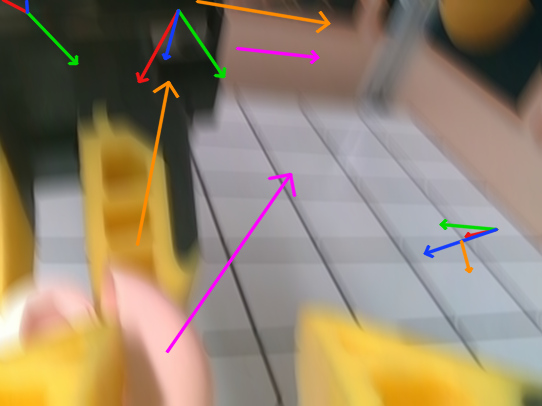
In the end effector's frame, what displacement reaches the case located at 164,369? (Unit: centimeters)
Left: 0.8 centimetres, down: 0.3 centimetres and back: 0.3 centimetres.
